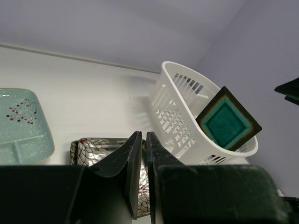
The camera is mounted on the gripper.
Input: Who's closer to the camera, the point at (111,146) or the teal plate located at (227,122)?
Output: It's the point at (111,146).
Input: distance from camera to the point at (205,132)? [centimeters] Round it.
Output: Maybe 72 centimeters.
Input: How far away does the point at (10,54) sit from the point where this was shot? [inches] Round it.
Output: I'd say 22 inches.
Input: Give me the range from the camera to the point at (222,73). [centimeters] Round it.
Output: The depth is 93 centimeters.
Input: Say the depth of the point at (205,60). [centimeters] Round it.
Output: It's about 102 centimeters away.
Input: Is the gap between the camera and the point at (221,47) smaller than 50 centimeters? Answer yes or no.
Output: No.
